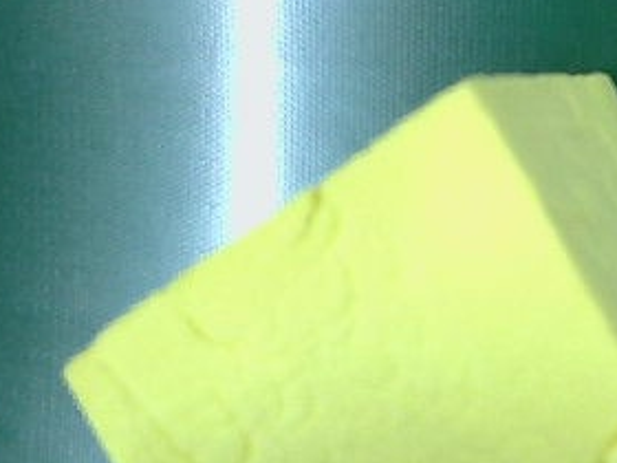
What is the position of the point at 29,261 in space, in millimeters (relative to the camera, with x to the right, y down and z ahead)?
(-51, 5, 197)

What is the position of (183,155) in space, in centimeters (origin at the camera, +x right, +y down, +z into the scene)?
(-2.1, -1.3, 17.9)

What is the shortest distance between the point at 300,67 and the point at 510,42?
36mm

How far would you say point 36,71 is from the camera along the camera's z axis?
0.191 meters

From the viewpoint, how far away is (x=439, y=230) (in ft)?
0.338

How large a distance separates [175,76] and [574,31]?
70 mm

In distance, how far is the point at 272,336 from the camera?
0.375 feet

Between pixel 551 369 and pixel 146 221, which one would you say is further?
pixel 146 221

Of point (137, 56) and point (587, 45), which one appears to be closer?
point (587, 45)

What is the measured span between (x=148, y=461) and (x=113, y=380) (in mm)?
10

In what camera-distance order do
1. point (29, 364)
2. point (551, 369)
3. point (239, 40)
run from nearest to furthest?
point (551, 369) < point (239, 40) < point (29, 364)

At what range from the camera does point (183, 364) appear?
0.120 m

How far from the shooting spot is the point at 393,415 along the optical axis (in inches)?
4.28

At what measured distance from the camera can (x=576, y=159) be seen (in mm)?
113

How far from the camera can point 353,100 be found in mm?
163

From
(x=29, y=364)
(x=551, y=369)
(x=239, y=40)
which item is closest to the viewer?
(x=551, y=369)

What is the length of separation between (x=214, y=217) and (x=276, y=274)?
6.6 centimetres

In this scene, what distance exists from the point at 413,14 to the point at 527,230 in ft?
0.219

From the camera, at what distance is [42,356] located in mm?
198

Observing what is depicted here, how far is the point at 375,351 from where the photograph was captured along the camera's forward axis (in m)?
0.109

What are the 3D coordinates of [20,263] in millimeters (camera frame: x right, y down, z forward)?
(-53, 6, 198)

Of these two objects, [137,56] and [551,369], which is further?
[137,56]
